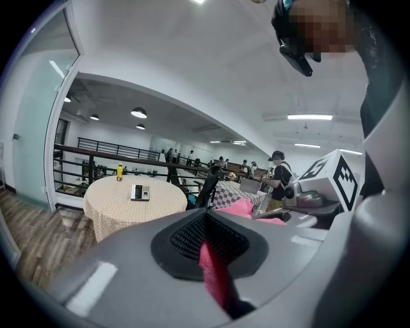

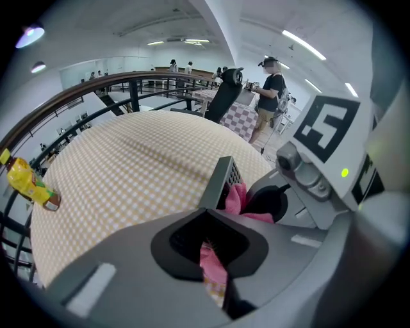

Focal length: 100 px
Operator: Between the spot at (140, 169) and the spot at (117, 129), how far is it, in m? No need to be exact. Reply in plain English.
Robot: Between the spot at (117, 129) and the spot at (140, 169), the distance is 0.3 meters.
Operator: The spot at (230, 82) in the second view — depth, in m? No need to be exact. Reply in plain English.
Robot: The spot at (230, 82) in the second view is at a depth of 0.8 meters.
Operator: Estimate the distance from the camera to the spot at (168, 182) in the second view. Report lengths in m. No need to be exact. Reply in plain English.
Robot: The estimated depth of the spot at (168, 182) in the second view from the camera is 0.3 meters.
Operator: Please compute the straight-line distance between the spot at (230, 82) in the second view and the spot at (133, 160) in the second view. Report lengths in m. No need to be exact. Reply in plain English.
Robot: Between the spot at (230, 82) in the second view and the spot at (133, 160) in the second view, the distance is 1.1 meters.
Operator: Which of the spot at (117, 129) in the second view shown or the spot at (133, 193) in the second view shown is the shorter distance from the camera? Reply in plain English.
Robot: In the comparison between the spot at (117, 129) in the second view shown and the spot at (133, 193) in the second view shown, the closer to the camera is the spot at (133, 193) in the second view shown.
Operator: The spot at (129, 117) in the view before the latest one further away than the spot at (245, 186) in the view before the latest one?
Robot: Yes
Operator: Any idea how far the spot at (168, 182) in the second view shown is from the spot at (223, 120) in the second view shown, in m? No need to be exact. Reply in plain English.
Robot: In the real scene, the spot at (168, 182) in the second view shown and the spot at (223, 120) in the second view shown are separated by 1.7 meters, point to point.
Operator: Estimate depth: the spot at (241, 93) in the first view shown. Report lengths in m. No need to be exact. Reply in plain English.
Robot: The camera sees the spot at (241, 93) in the first view shown at a depth of 3.4 meters.
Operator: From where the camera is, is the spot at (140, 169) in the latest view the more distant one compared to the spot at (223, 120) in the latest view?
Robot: No
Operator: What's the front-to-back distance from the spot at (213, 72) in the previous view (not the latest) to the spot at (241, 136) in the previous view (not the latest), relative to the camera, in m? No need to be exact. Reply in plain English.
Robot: The front-to-back separation from the spot at (213, 72) in the previous view (not the latest) back to the spot at (241, 136) in the previous view (not the latest) is 1.2 meters.
